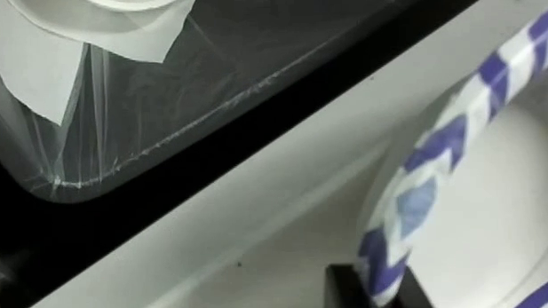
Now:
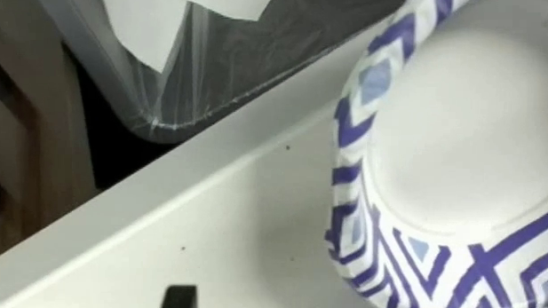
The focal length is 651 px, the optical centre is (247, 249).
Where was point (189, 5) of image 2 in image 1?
[86, 47]
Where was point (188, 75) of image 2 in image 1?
[91, 125]
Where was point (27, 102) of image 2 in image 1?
out of view
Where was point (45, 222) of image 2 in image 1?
out of view
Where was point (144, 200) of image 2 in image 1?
out of view
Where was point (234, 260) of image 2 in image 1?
out of view
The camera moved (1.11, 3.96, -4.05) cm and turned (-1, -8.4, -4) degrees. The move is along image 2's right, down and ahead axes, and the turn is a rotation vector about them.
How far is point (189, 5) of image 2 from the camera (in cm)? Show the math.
Match in image 1: (86, 47)
Lens distortion: small
Corrected for the turn = (86, 47) rotated by (1, 8.4, 4) degrees = (198, 32)
Parallax in y = 32 − 5 = 27 px
Pixels from centre = 32 − 249 = -217 px
Depth = (focal length × move down − pixels from centre × move ahead) ÷ parallax = (651 × 3.96 − (-217) × (-4.05)) ÷ 27 = (2577.96 − 878.85) ÷ 27 = 1699.11 ÷ 27 = 62.9 cm
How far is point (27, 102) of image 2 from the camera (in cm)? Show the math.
Match in image 1: out of view, so can't triangulate
Estimated depth ≈ 46.0 cm
